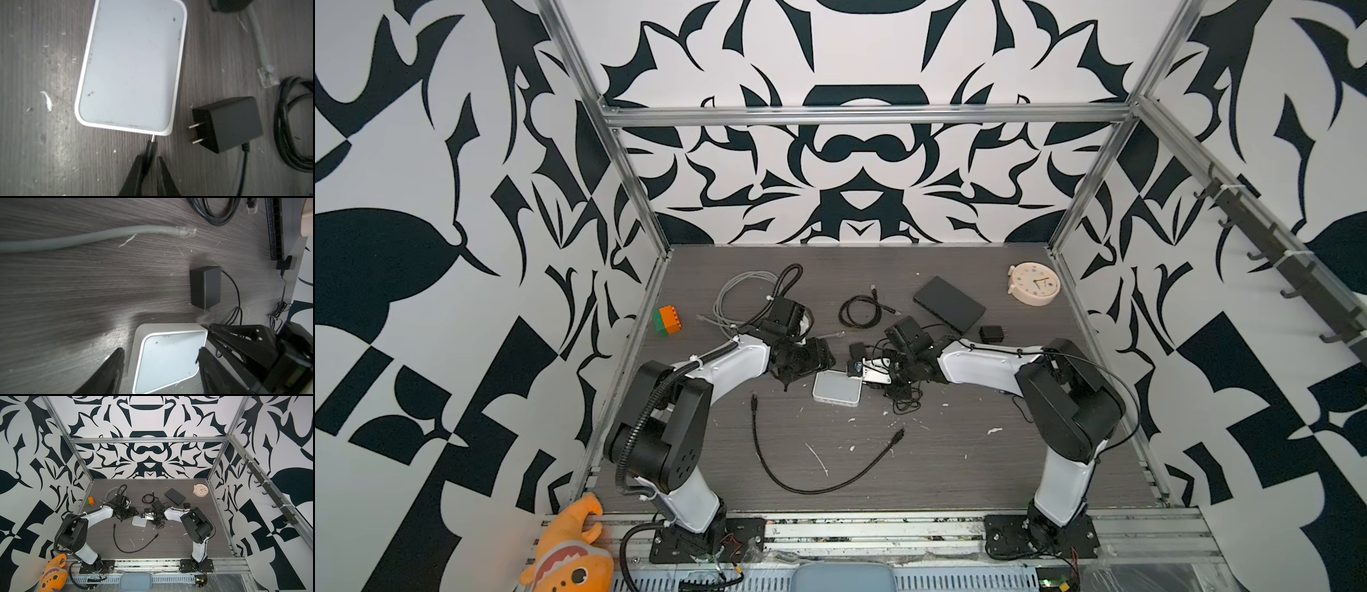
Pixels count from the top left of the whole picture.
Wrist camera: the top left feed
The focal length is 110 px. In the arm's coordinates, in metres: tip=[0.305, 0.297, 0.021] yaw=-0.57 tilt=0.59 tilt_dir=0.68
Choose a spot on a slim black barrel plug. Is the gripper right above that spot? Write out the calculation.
Slim black barrel plug: pixel (151, 147)
Spot straight below the gripper: (147, 159)
Gap right in the image ≈ 0.003 m
Gap up in the image ≈ 0.009 m
Image right, in the arm's axes = (cos(yaw), sin(yaw)) = (cos(-0.57), sin(-0.57)) = (0.842, -0.540)
Image up, in the arm's axes = (-sin(yaw), cos(yaw)) = (0.540, 0.842)
Move = gap right × image right + gap up × image up = 0.003 × (0.842, -0.540) + 0.009 × (0.540, 0.842) = (0.007, 0.006) m
Target = tip + move = (0.305, 0.297) + (0.007, 0.006) = (0.312, 0.303) m
Distance to move = √(0.007² + 0.006²) = 0.009 m
Lined up (within 0.02 m)? 0.009 < 0.02, so yes
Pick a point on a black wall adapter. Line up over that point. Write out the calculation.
Black wall adapter: pixel (233, 122)
Spot straight below the gripper: (147, 159)
Gap right in the image ≈ 0.069 m
Gap up in the image ≈ 0.031 m
Image right, in the arm's axes = (cos(yaw), sin(yaw)) = (cos(-0.57), sin(-0.57)) = (0.842, -0.540)
Image up, in the arm's axes = (-sin(yaw), cos(yaw)) = (0.540, 0.842)
Move = gap right × image right + gap up × image up = 0.069 × (0.842, -0.540) + 0.031 × (0.540, 0.842) = (0.075, -0.011) m
Target = tip + move = (0.305, 0.297) + (0.075, -0.011) = (0.380, 0.286) m
Distance to move = √(0.075² + (-0.011)²) = 0.076 m
Lined up before moving (within 0.02 m)? 0.076 ≥ 0.02, so no
